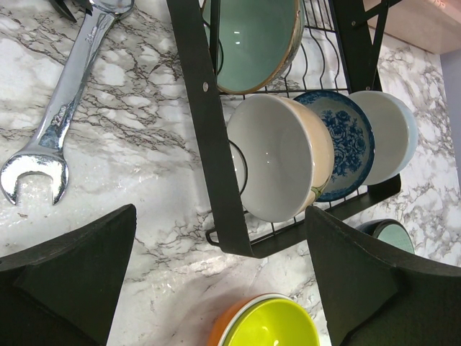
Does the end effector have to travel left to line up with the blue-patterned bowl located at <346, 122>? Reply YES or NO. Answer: NO
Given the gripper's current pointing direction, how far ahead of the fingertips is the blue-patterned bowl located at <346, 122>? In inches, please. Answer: 6.5 inches
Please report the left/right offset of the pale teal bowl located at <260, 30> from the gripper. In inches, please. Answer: right 1.3 inches
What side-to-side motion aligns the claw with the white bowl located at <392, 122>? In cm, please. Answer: right 19.0 centimetres
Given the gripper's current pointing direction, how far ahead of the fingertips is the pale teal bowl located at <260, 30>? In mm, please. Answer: 204 millimetres
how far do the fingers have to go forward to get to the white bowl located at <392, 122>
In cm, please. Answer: 17.2 centimetres
